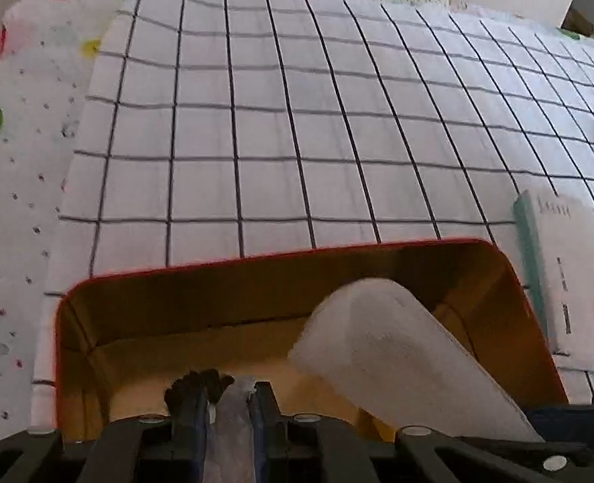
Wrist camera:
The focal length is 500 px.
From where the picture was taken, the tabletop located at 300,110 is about 13.1 inches away.
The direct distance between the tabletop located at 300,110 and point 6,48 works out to 9.5 inches.
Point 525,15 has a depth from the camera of 49.0 inches.
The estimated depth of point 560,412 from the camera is 5.9 inches.
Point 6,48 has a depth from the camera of 13.2 inches.
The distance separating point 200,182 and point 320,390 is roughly 5.4 inches.
